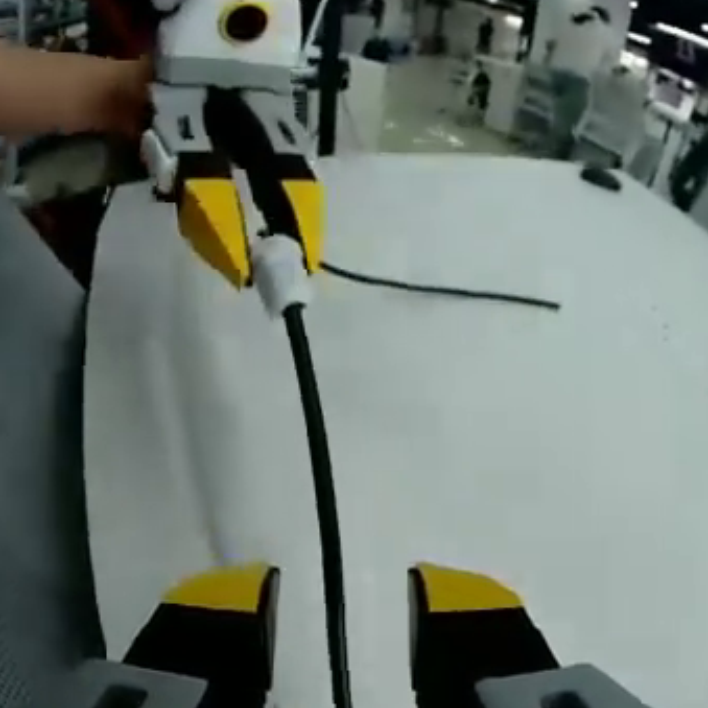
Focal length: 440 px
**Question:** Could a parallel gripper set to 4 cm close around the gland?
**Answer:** Yes

